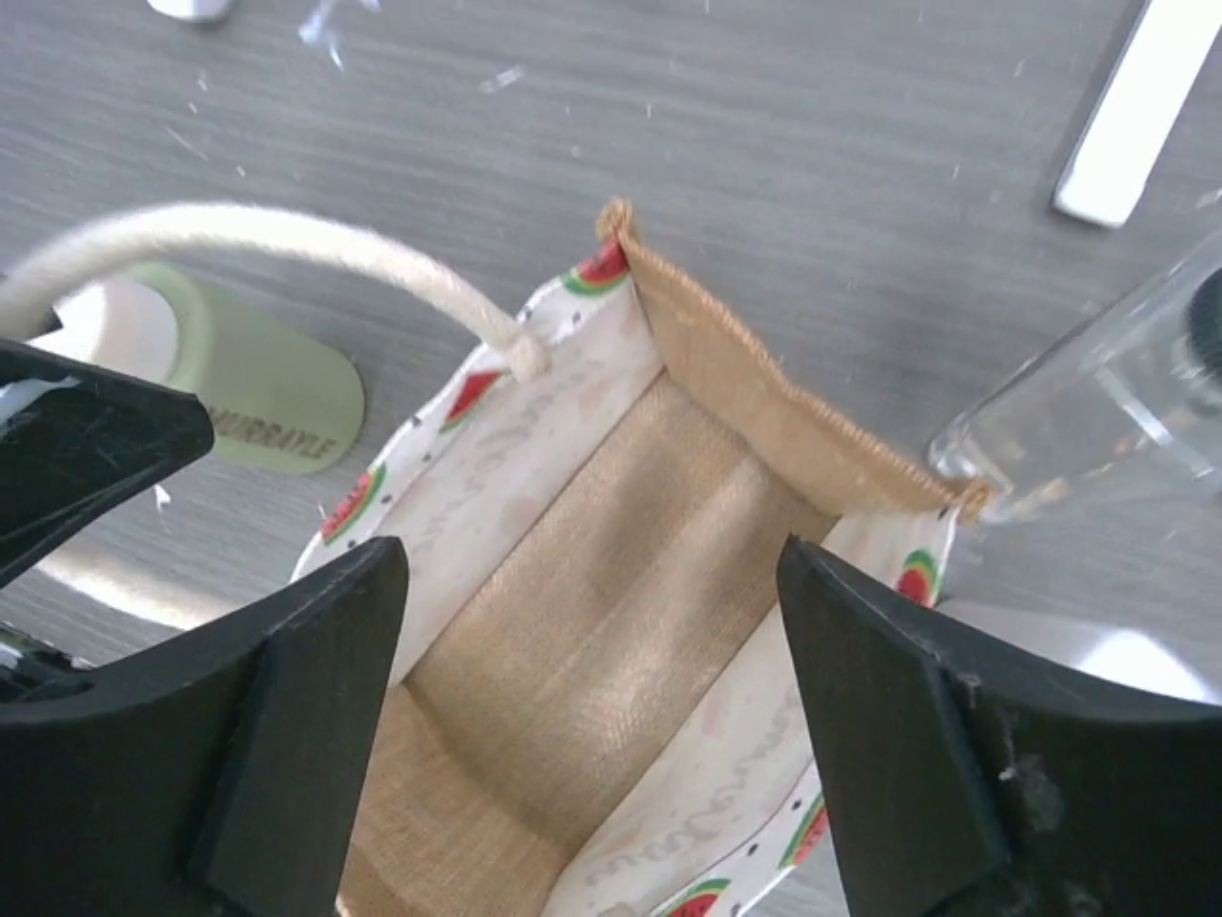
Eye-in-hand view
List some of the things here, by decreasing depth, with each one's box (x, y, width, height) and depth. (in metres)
watermelon print tote bag: [296, 203, 676, 714], 0.347 m
green bottle: [31, 264, 334, 210], 0.319 m
white rectangular bar: [1054, 0, 168, 227], 0.318 m
clear plastic bottle: [928, 235, 294, 287], 0.177 m

